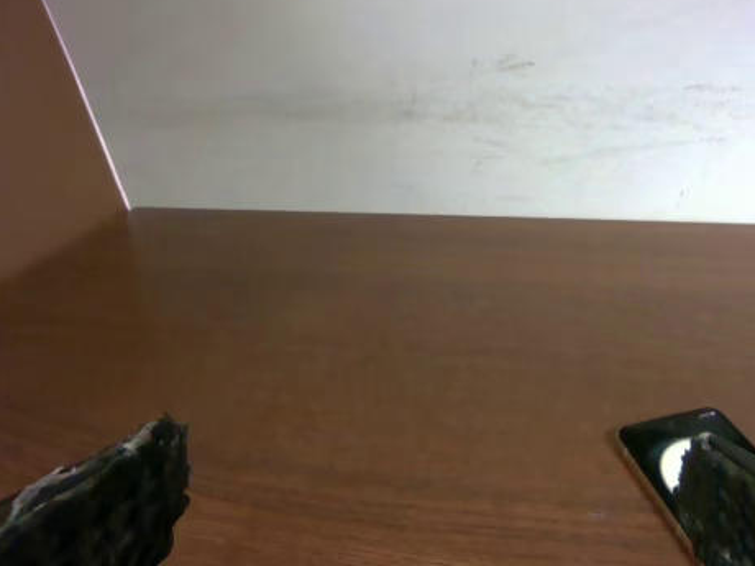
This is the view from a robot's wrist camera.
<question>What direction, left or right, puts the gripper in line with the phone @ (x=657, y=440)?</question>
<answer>Right.</answer>
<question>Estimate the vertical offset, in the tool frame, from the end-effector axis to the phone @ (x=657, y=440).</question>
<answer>Down: 6.3 in.</answer>
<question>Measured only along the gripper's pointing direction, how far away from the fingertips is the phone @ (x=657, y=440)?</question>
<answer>6.8 in.</answer>
